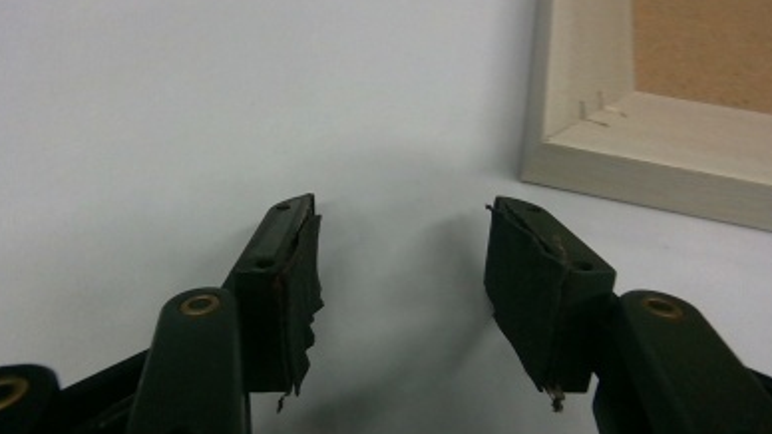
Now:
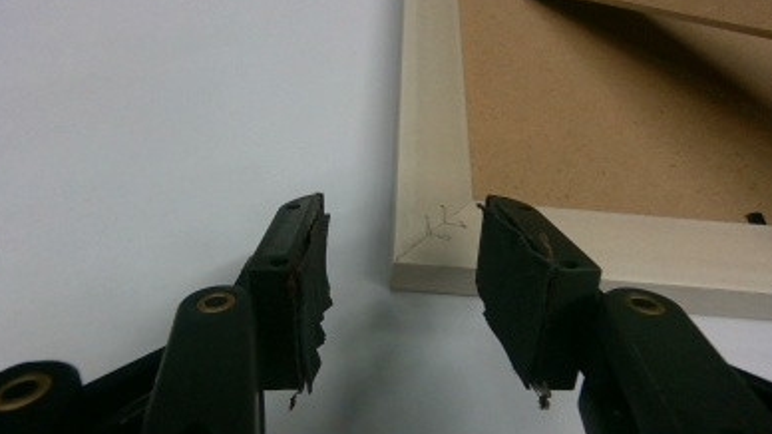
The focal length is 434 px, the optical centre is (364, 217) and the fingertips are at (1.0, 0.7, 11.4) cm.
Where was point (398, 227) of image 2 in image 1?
[549, 109]
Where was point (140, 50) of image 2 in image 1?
out of view
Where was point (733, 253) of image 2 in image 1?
out of view
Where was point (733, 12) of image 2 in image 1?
out of view
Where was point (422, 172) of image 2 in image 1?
[578, 57]
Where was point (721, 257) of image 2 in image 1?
out of view
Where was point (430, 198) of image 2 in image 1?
[586, 83]
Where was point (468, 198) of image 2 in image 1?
[630, 87]
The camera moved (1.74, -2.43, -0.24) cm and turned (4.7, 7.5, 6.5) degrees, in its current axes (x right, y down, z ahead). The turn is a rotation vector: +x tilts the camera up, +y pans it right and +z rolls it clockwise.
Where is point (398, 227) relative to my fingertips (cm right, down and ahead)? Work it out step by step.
Same point in image 1: (549, 109)
Lens distortion: small
Corrected for the turn = (549, 109) rotated by (-4.7, -7.5, -6.5) degrees = (472, 134)
Disparity in y = 134 - 227 = -93 px
Pixels from centre = 134 - 217 = -83 px
Depth = (focal length * move down - pixels from centre * move ahead) / disparity = (434 * (-2.43) - (-83) * (-0.24)) / (-93) = (-1054.62 - 19.92) / (-93) = -1074.54 / (-93) = 11.6 cm
Right of the camera = (x - centre x) * depth / focal length = (398 - 364) * 11.6 / 434 = 0.9 cm
Down from the camera = (y - centre y) * depth / focal length = (227 - 217) * 11.6 / 434 = 0.3 cm
Offset = (right, down, depth) - fingertips = (0.9, 0.3, 11.6) - (1.0, 0.7, 11.4) = (-0.1, -0.4, 0.2) cm
Would the fingertips close on that exact spot? yes
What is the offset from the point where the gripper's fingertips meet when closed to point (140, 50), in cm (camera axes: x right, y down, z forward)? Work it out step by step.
Same point in image 1: out of view, so can't triangulate
Estimated depth ≈ 18.6 cm
Right of the camera = (x - centre x) * depth / focal length = (140 - 364) * 18.6 / 434 = -9.6 cm
Down from the camera = (y - centre y) * depth / focal length = (50 - 217) * 18.6 / 434 = -7.2 cm
Offset = (right, down, depth) - fingertips = (-9.6, -7.2, 18.6) - (1.0, 0.7, 11.4) = (-10.6, -7.9, 7.2) cm
Would the fingertips close on that exact spot? no
